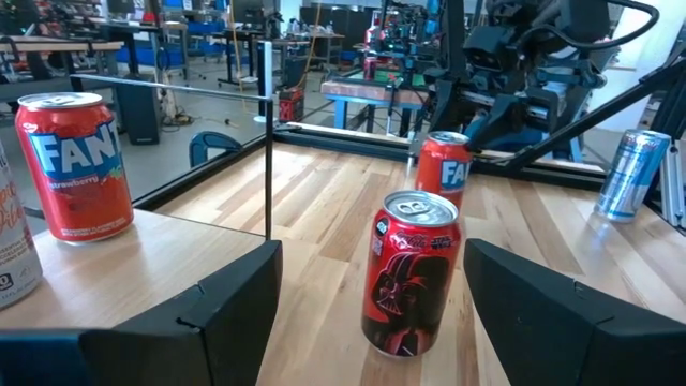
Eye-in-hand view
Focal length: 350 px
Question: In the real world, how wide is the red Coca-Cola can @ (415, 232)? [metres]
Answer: ~0.060m

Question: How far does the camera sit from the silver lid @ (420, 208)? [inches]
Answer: ~9.7in

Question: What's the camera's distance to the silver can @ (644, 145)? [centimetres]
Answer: ~48.2cm

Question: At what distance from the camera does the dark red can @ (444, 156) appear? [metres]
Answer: ~0.415m

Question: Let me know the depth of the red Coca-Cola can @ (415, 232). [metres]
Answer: ~0.228m

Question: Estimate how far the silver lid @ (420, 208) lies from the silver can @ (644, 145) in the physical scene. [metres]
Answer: ~0.442m

